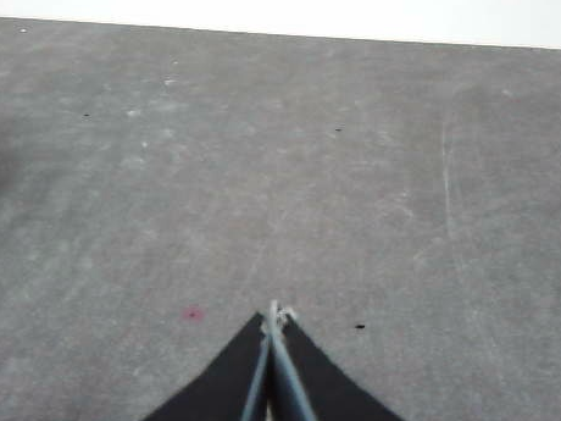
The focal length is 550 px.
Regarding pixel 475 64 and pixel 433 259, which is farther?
pixel 475 64

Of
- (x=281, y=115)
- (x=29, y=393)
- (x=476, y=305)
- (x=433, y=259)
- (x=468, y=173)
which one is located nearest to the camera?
(x=29, y=393)

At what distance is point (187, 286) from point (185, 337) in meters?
0.039

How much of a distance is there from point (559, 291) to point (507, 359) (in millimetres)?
73

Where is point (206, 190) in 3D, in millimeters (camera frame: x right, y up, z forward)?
(-54, 14, 401)

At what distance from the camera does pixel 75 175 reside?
409 millimetres

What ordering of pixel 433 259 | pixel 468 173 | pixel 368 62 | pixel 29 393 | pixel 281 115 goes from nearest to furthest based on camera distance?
pixel 29 393
pixel 433 259
pixel 468 173
pixel 281 115
pixel 368 62

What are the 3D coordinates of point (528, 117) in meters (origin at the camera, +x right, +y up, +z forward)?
(0.243, 0.091, 0.545)

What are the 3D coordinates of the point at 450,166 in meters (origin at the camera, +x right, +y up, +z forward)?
(0.139, 0.036, 0.452)

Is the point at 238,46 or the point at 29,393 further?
the point at 238,46

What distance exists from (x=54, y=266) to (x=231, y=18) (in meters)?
0.501

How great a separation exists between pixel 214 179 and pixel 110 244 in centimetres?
10.1

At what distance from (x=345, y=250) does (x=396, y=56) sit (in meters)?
0.413

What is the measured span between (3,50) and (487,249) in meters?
0.558

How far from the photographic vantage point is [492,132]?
512mm

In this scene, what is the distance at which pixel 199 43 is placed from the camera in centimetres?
68.6

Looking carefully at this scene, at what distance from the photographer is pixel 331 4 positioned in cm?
71.4

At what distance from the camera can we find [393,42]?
736 millimetres

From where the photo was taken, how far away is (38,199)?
1.245 ft

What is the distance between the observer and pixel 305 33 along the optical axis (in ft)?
2.412

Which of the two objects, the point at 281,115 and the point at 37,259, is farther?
the point at 281,115

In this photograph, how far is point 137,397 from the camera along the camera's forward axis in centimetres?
25.0

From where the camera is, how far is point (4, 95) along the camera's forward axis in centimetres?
51.9
